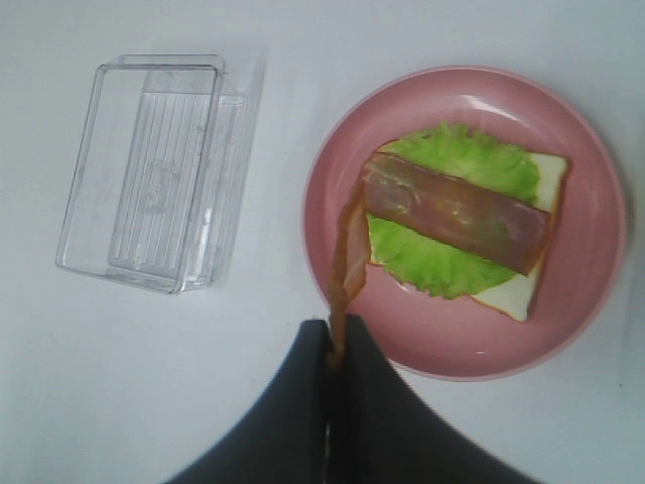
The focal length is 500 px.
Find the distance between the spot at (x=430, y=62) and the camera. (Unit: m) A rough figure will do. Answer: Depth: 0.39 m.
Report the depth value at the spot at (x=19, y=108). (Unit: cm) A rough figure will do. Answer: I'd estimate 55 cm.
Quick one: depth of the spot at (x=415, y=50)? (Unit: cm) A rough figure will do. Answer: Maybe 39 cm.
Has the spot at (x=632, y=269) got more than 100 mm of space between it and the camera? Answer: yes
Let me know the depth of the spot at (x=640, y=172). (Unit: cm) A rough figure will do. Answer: Maybe 32 cm.
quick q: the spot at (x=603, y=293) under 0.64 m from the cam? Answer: yes
